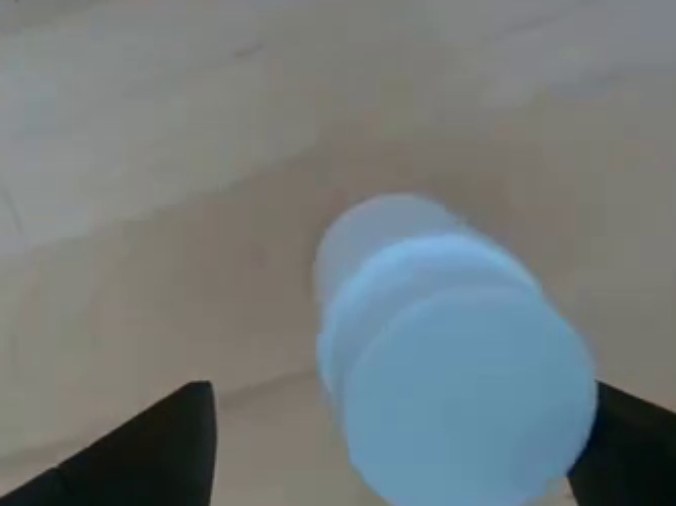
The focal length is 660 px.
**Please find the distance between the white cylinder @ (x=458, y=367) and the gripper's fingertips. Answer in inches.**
1.2 inches

